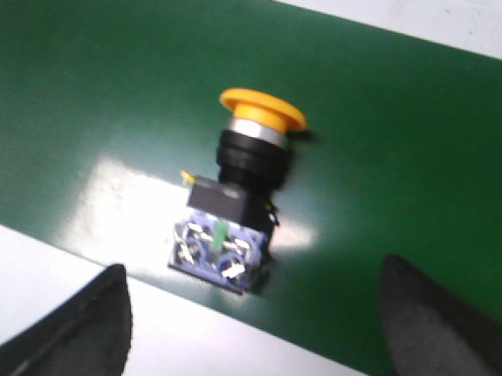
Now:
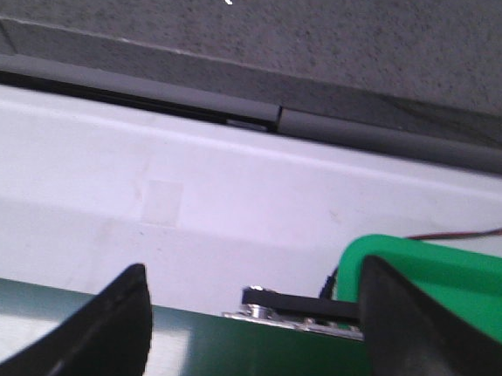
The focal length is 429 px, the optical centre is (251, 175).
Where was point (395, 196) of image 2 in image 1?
out of view
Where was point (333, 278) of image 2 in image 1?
out of view
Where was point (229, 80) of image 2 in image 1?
out of view
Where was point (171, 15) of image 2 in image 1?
out of view
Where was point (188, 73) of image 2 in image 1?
out of view
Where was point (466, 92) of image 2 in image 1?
out of view
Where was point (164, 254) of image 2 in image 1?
[478, 39]
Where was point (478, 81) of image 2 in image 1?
out of view
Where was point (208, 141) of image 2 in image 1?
out of view
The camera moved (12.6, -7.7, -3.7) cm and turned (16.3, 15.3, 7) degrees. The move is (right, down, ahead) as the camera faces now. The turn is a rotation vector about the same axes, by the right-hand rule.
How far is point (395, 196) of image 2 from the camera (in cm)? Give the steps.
Match in image 1: out of view, so can't triangulate
Depth by eye ≈ 39.8 cm
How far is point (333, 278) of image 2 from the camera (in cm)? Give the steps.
Match in image 1: out of view, so can't triangulate
Depth by eye ≈ 34.3 cm
